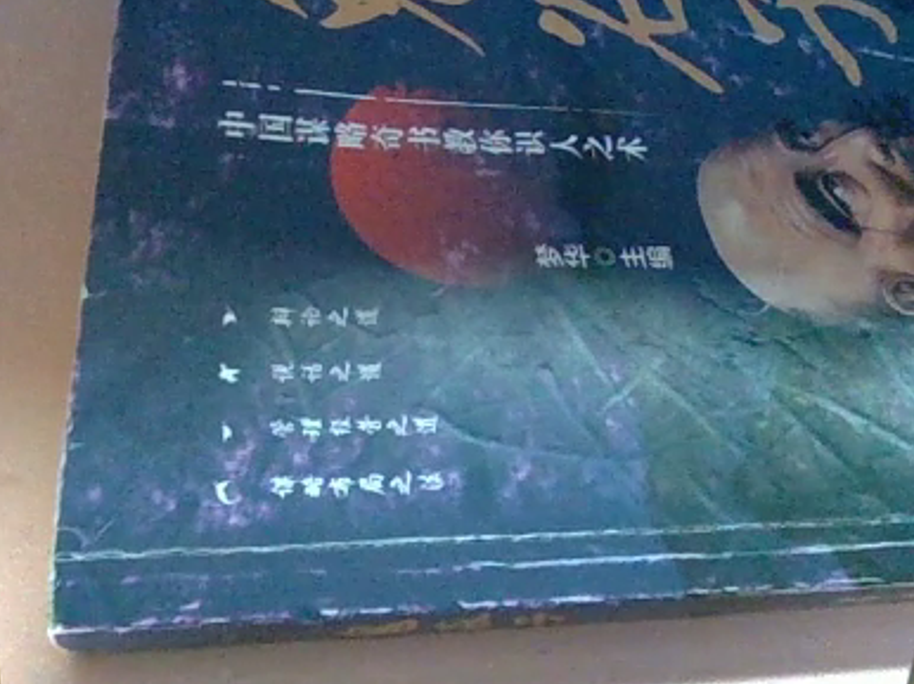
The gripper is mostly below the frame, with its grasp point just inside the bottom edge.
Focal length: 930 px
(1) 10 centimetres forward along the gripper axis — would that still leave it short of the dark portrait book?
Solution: nope
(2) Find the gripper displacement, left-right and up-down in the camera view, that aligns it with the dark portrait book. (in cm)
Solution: right 2.3 centimetres, up 2.2 centimetres
